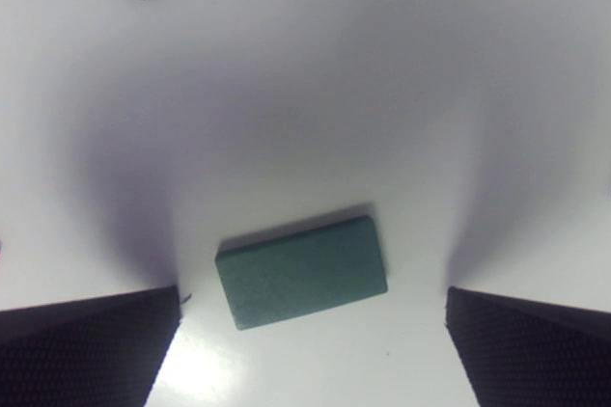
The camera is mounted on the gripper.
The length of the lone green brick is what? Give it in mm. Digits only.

42

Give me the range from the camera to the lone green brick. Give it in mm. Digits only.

113

